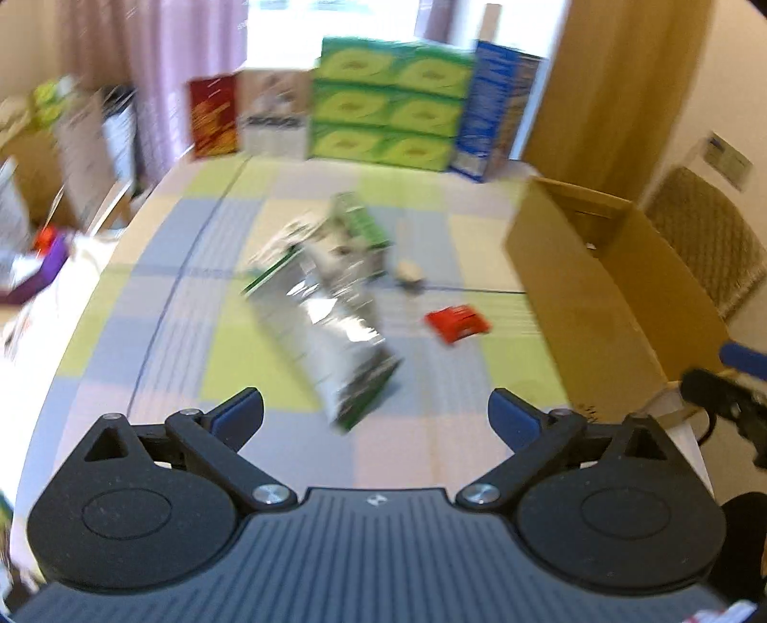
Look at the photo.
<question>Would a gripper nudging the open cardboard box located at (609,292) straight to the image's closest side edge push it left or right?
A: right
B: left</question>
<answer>A</answer>
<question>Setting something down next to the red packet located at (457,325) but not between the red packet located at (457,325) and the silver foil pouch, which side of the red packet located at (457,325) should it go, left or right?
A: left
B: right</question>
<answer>B</answer>
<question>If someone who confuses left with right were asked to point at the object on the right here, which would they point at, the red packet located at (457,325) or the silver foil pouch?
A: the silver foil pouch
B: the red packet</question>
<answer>A</answer>
